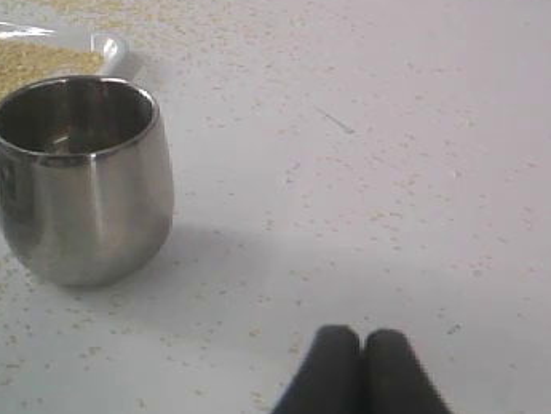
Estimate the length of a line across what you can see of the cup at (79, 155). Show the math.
Actual size ≈ 9.6 cm
Edge pixels: (69, 77), (96, 285)
Size in the image = √((96 - 69)² + (285 - 77)²) = 210 px
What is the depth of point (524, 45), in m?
0.613
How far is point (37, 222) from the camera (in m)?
0.335
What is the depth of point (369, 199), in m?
0.441
